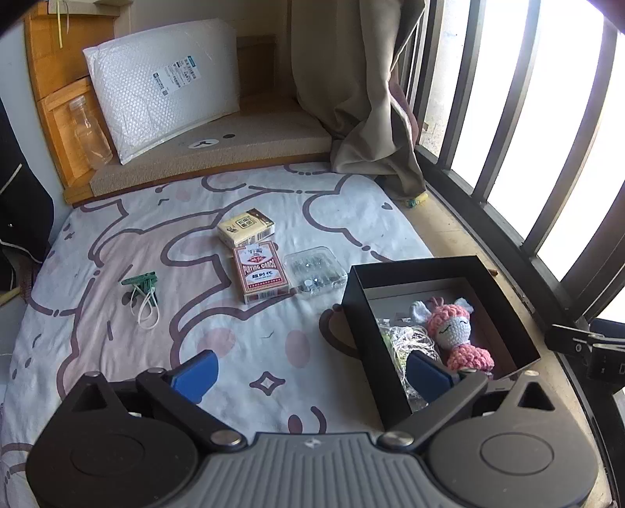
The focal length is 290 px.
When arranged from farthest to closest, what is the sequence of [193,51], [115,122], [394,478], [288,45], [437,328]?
[288,45] > [193,51] > [115,122] > [437,328] > [394,478]

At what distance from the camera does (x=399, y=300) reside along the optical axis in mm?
375

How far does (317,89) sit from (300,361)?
67.7cm

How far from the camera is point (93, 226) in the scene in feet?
1.522

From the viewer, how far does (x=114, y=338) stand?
31.2cm

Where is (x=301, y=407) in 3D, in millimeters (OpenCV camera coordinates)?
(-10, 126, 282)

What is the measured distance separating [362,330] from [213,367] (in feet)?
0.683

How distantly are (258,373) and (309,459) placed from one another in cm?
26.3

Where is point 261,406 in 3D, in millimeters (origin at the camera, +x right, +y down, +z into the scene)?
(-52, 125, 280)

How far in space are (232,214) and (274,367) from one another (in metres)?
0.290

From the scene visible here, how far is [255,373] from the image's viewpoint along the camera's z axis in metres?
0.304

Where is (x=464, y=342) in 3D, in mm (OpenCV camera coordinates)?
(178, 67, 302)

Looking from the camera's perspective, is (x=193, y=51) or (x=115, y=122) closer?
(x=115, y=122)

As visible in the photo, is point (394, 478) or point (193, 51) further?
point (193, 51)

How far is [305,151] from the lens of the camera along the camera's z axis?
59.6cm

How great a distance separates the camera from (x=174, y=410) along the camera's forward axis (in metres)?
0.069

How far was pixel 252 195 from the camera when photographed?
0.527 m

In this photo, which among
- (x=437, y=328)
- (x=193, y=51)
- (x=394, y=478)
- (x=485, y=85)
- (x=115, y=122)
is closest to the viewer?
(x=394, y=478)

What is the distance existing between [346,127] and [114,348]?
2.170 feet

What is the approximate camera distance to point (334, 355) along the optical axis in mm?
325

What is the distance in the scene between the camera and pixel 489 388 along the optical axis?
0.264ft

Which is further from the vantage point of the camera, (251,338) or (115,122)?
(115,122)

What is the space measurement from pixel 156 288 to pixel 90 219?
310 mm
